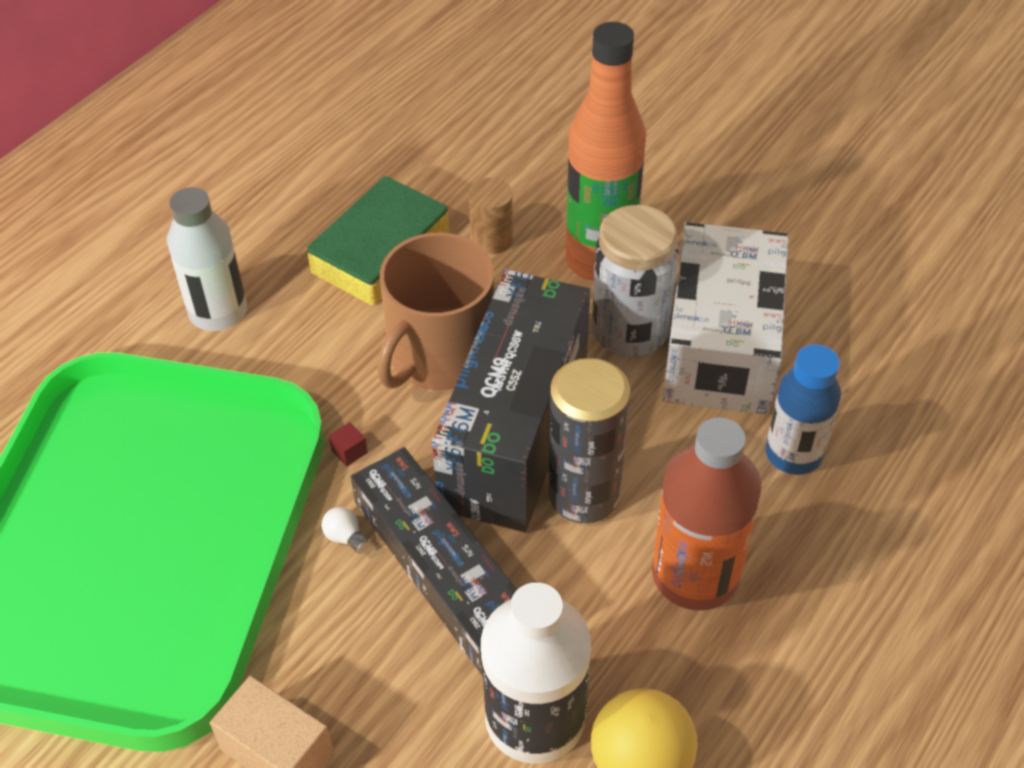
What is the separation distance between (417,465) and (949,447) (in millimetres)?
405

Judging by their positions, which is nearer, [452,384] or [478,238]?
[452,384]

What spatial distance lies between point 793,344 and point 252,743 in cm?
53.2

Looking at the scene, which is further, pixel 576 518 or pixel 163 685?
pixel 576 518

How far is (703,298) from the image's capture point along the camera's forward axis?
1057 millimetres

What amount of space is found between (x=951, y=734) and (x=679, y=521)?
23.0 cm

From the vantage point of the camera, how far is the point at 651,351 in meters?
1.106

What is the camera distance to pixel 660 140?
1273 millimetres

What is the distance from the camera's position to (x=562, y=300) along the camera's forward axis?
3.383ft

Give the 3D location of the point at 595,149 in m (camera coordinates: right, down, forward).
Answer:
(0.064, -0.179, 1.054)

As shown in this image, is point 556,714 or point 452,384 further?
point 452,384

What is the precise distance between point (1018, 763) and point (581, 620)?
30.8 cm

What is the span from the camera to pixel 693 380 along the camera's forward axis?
1056 millimetres

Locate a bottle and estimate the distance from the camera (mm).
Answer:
(804, 411), 980 mm

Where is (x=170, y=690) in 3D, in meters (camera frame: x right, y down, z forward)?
(-0.230, 0.206, 0.930)

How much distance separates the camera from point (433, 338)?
104.3 cm

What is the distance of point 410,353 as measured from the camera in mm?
1066

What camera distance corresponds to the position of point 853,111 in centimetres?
129.5
